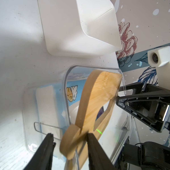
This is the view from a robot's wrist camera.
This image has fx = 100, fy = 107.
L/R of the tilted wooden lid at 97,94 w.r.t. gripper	Right
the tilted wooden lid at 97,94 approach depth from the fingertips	1.9 cm
